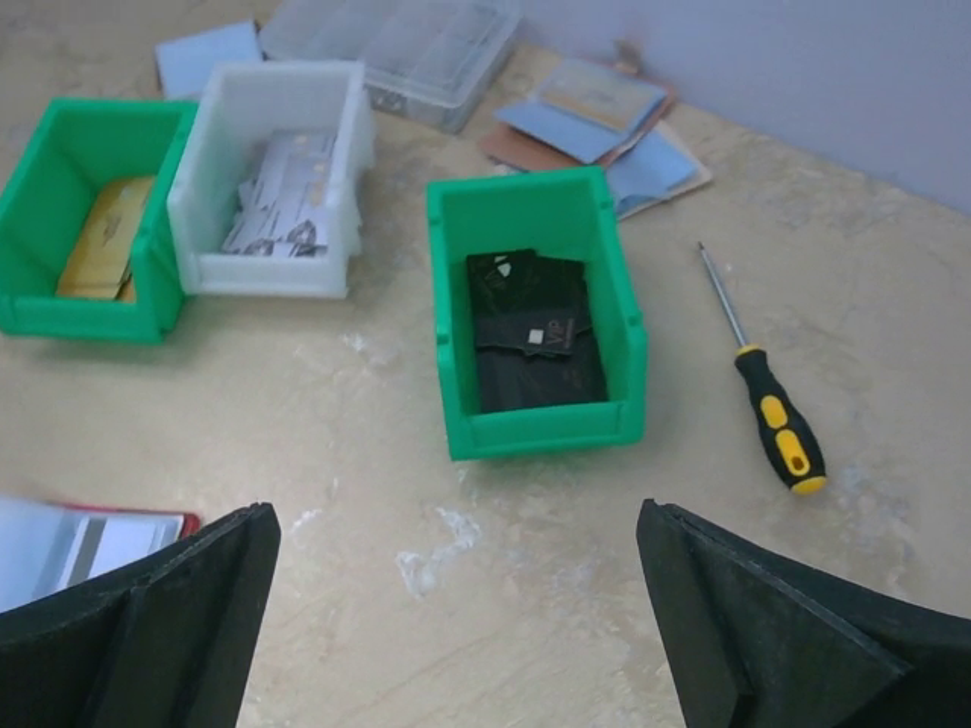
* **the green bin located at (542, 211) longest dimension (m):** 0.184
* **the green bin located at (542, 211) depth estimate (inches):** 18.2
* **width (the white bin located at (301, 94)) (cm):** 12.7
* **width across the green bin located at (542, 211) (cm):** 12.1
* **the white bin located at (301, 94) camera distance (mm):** 522
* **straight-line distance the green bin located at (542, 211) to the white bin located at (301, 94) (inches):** 8.8
